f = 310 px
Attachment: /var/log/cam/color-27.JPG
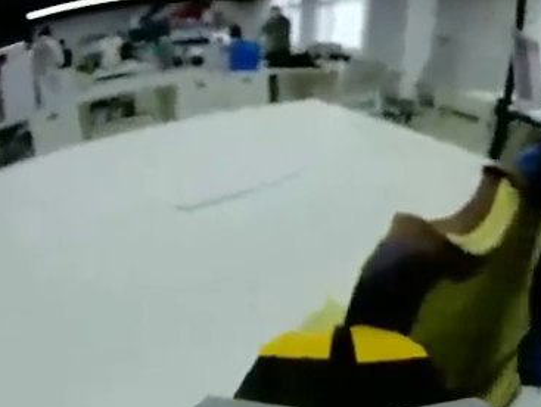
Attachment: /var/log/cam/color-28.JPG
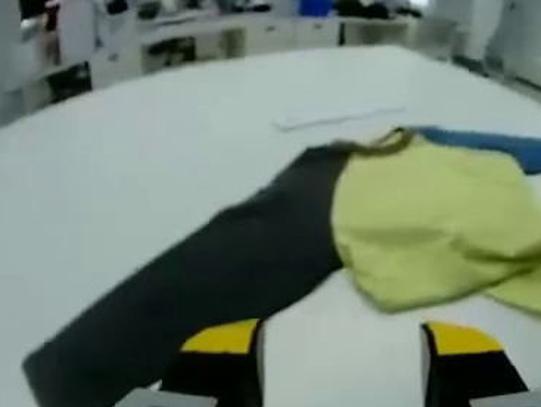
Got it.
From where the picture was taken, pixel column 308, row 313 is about 0.23 m away.
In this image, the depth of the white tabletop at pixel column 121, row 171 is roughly 0.43 m.
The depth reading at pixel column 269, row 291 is 0.25 m.
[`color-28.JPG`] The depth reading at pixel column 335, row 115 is 0.52 m.
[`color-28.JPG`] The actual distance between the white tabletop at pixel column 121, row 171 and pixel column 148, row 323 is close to 0.27 m.
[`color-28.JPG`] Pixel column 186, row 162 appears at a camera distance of 0.43 m.
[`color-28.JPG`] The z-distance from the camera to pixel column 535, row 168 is 0.34 m.
